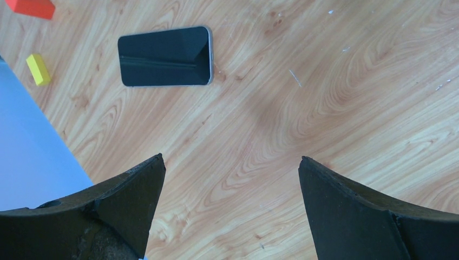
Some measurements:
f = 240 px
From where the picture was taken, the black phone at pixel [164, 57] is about 304 mm away.
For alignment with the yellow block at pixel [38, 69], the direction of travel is left.
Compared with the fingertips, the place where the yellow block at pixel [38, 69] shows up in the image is higher.
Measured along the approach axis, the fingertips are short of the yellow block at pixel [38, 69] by 261 mm.
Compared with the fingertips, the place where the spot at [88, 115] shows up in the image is higher.
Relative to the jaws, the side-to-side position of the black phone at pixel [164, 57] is 90 mm left.
